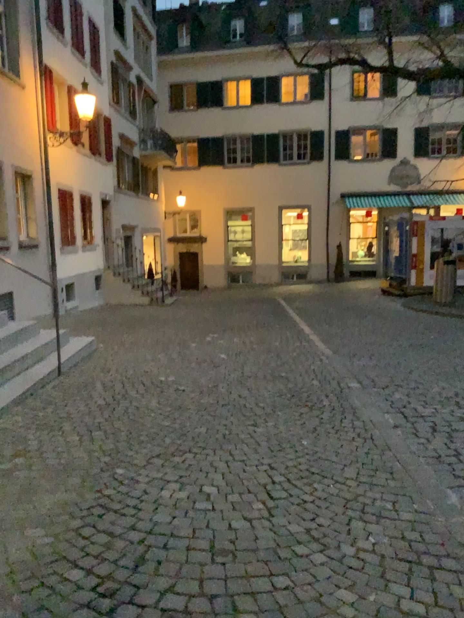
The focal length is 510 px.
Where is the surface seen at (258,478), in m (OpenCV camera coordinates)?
(0.18, 1.13, 3.29)

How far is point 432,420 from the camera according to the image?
4.42 m

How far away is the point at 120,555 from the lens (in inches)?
93.7

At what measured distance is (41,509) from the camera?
2.78 meters

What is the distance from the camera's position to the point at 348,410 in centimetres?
472

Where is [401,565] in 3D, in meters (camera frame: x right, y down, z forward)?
(0.81, 1.25, 2.44)

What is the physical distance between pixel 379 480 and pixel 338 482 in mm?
286

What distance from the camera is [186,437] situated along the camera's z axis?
399 cm

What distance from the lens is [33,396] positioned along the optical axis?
4.84m

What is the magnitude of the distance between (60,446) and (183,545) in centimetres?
159

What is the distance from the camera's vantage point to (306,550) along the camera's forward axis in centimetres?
251

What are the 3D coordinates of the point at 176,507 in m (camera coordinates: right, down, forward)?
(-0.30, 1.14, 2.86)

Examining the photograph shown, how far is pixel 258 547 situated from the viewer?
250 cm

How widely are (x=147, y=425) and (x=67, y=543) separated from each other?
1785 mm

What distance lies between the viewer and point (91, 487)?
306cm
